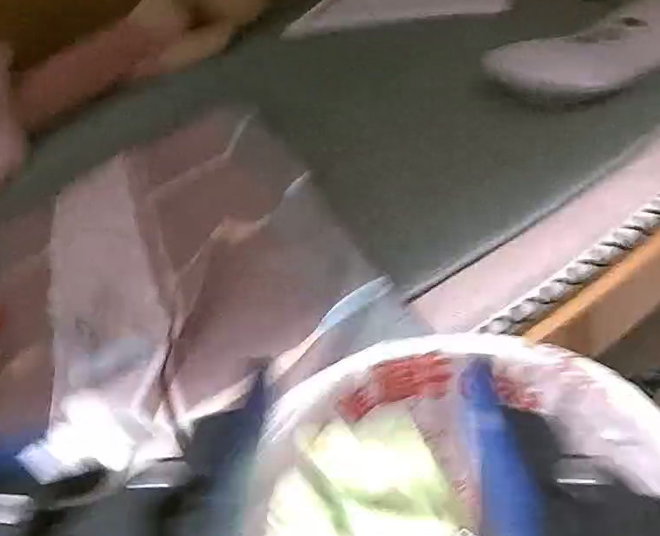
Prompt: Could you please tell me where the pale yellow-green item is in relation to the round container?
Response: The pale yellow-green item is inside the round white container with red markings.

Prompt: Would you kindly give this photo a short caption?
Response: Gripper over a cluttered dark surface

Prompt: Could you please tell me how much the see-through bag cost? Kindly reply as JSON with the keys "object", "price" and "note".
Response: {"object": "see-through bag", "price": null, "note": "The price can't be told from the photo."}

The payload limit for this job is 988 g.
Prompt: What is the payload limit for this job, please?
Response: 988 g

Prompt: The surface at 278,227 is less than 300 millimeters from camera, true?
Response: No

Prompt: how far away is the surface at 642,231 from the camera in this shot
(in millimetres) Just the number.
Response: 459

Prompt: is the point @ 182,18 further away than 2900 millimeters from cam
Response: No

